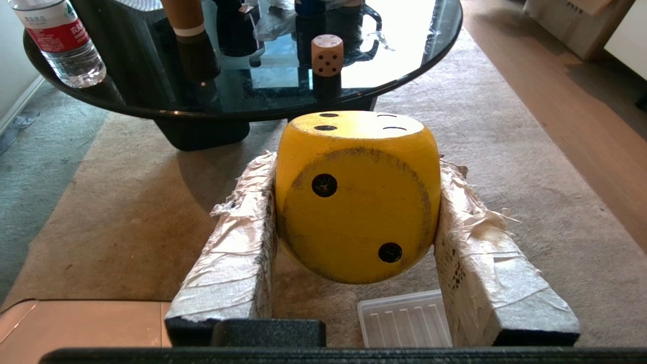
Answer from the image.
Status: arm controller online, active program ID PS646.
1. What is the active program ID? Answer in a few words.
The ID is PS646.
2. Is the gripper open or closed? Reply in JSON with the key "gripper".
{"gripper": "open"}
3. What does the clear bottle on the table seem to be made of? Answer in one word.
Plastic
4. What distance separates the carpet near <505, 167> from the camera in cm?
98.9 cm
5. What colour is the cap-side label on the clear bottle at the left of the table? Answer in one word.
Red
